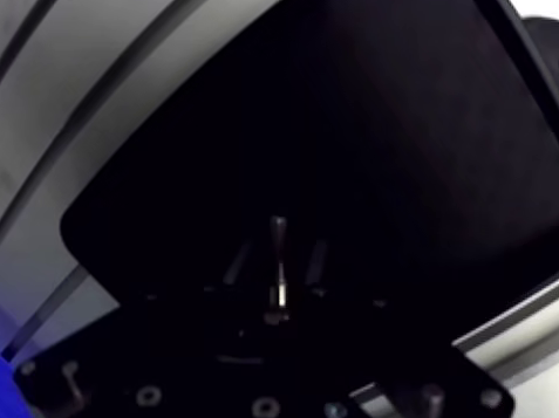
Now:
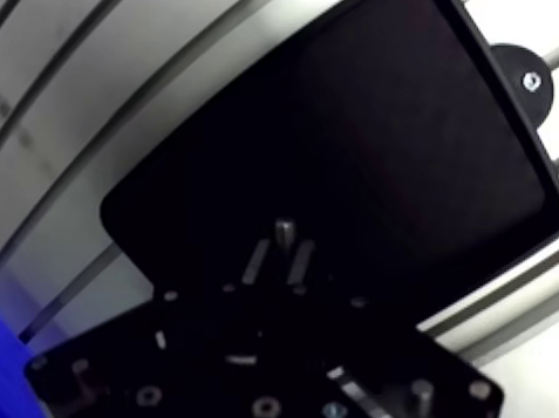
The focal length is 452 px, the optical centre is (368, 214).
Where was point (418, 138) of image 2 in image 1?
[434, 134]
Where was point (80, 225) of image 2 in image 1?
[47, 240]
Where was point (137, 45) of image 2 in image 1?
[92, 32]
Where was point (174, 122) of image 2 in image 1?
[138, 121]
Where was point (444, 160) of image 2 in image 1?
[466, 161]
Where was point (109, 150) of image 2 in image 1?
[70, 156]
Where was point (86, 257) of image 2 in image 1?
[57, 275]
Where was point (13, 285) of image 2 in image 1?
out of view
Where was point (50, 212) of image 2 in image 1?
[16, 226]
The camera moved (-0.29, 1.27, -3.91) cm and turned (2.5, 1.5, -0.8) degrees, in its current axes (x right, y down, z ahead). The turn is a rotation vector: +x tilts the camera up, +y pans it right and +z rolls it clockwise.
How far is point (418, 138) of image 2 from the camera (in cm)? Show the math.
Match in image 1: (434, 134)
Lens distortion: small
Corrected for the turn = (434, 134) rotated by (-2.5, -1.5, 0.8) degrees = (423, 155)
Parallax in y = 155 - 138 = 17 px
Pixels from centre = 155 - 214 = -59 px
Depth = (focal length * move down - pixels from centre * move ahead) / parallax = (452 * 1.27 - (-59) * (-3.91)) / 17 = (574.04 - 230.69) / 17 = 343.35 / 17 = 20.2 cm
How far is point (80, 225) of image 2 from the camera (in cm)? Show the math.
Match in image 1: (47, 240)
Lens distortion: too large to triangulate
Depth ~ 22.0 cm
